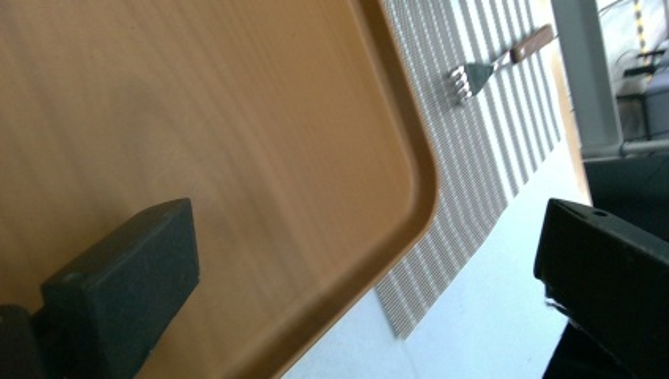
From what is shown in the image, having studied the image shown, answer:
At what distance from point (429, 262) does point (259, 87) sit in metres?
0.14

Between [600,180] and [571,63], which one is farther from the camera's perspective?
[600,180]

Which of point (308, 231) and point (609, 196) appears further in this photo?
point (609, 196)

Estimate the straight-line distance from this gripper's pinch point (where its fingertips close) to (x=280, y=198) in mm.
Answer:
41

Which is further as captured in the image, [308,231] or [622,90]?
[622,90]

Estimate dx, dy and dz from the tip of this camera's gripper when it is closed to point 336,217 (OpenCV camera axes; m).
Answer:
(-0.007, 0.006, 0.045)

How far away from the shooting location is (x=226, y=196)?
0.412 ft

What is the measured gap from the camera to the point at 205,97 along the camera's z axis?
0.12 metres

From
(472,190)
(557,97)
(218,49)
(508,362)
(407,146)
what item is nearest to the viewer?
(218,49)

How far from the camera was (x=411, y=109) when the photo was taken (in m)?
0.18

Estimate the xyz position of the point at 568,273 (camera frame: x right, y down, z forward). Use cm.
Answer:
(5.6, 2.0, 8.2)

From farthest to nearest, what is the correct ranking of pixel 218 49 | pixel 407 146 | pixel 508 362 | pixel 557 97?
pixel 557 97 > pixel 508 362 > pixel 407 146 > pixel 218 49

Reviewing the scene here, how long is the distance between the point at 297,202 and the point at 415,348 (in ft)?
0.39

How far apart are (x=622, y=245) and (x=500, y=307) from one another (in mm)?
222

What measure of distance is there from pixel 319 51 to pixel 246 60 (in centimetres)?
3.6

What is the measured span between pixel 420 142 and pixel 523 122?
0.16 meters

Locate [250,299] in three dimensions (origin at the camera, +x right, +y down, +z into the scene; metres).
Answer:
(-0.032, 0.042, 0.131)

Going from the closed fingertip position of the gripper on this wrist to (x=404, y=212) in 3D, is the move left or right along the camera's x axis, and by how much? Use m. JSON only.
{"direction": "right", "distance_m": 0.029}

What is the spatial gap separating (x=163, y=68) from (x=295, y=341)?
0.361ft

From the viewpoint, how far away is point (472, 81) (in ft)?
0.78

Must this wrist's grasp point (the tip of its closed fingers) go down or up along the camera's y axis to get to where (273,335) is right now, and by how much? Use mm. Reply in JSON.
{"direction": "down", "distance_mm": 52}

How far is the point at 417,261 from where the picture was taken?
7.83 inches

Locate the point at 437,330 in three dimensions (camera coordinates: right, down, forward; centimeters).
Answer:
(6.4, 8.8, 21.1)

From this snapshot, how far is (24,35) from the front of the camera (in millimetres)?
92

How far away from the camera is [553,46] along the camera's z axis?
347 millimetres

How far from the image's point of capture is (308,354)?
0.15 m

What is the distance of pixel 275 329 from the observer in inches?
5.39
